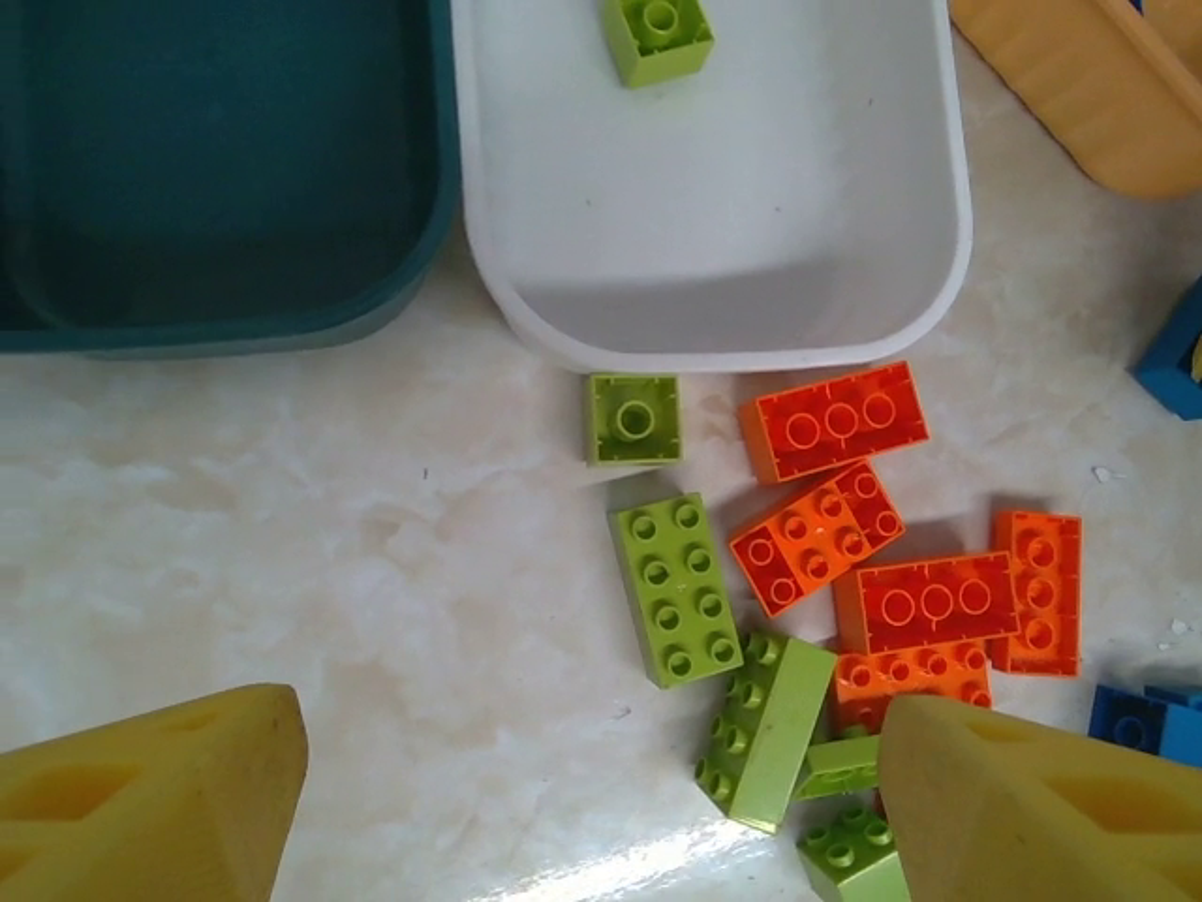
**Question:** The small green brick at (x=665, y=544), length end to end? Use cm. Roughly is fine. Reply in plain English.
**Answer:** Somewhere around 6 cm.

**Question:** gripper aperture needed for the lime green lego at (x=761, y=731)? Use cm. Roughly is fine. Reply in plain English.
**Answer:** Best guess: 3 cm.

**Question:** Is the small green brick at (x=665, y=544) more than 7 cm wide, edge to edge? Write 1 for yes and 0 for no.
**Answer:** 0

**Question:** If you measured straight from the dark teal tray at (x=231, y=170) to the lime green lego at (x=761, y=731) with a ruler, what would you get? Use cm. Roughly is fine. Reply in plain English.
**Answer:** That's roughly 27 cm.

**Question:** How far off is the small green brick at (x=665, y=544) from the lime green brick at (x=849, y=855)? Use cm. Roughly is fine. Reply in plain English.
**Answer:** approx 12 cm

**Question:** how long is the lime green lego at (x=761, y=731) actually, not in the image
Use cm. Roughly is fine. Reply in plain English.
**Answer:** Looks like 6 cm.

